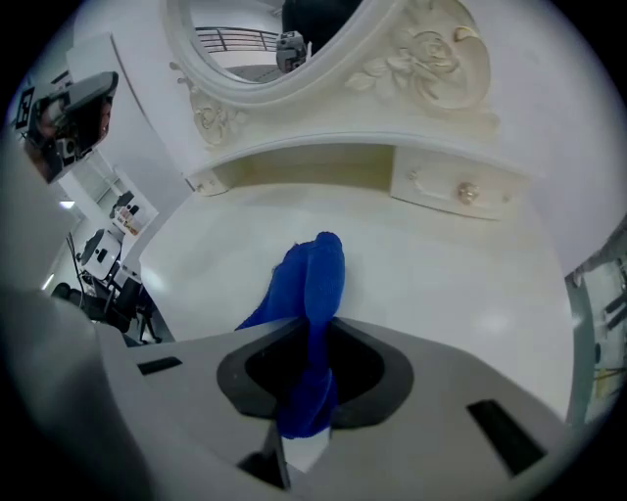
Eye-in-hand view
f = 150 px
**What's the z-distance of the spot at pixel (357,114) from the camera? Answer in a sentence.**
The spot at pixel (357,114) sits about 198mm away.

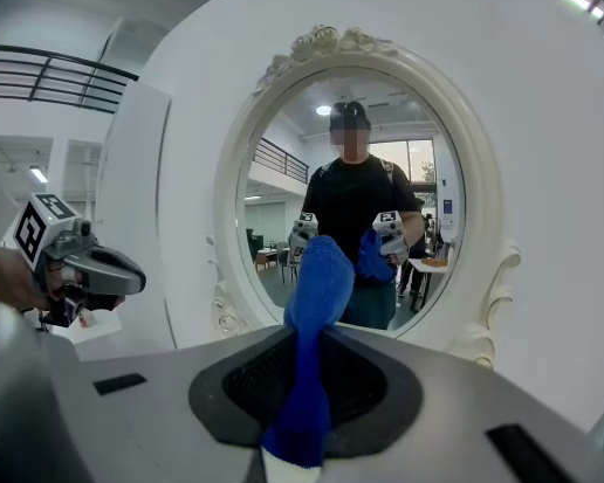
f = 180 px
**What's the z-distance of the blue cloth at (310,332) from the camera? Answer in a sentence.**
The blue cloth at (310,332) sits about 99mm away.

